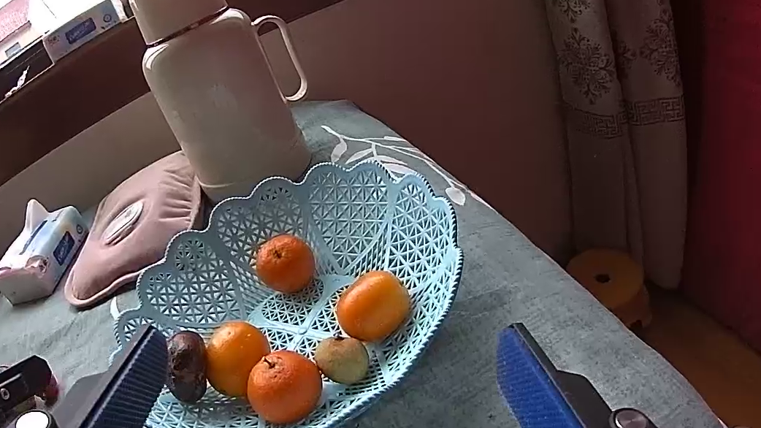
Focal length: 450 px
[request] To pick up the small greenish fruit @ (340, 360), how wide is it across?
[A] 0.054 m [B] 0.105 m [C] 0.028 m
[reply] [C]
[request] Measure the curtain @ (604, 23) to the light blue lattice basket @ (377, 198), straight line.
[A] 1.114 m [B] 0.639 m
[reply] [B]
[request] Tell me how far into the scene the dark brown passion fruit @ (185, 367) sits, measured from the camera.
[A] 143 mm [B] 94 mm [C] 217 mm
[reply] [C]
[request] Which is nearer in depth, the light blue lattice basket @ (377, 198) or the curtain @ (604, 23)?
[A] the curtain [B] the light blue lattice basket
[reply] [B]
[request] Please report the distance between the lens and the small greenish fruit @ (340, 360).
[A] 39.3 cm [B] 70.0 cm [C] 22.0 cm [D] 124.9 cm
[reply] [C]
